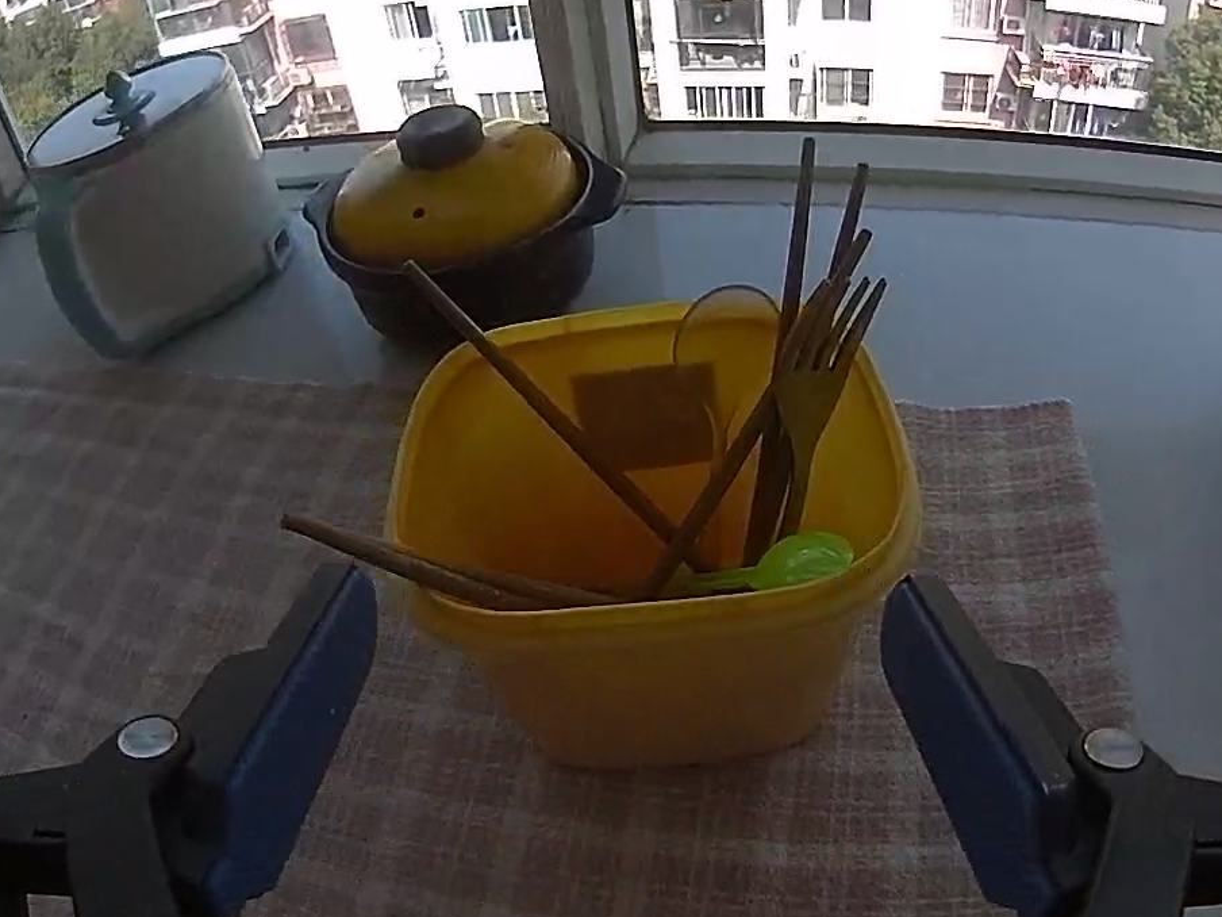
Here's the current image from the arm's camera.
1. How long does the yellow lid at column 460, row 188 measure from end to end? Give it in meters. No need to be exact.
0.14 meters.
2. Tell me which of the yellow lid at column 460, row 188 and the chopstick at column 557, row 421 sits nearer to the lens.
The chopstick.
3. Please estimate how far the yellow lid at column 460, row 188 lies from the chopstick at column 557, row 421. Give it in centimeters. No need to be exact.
21 centimeters.
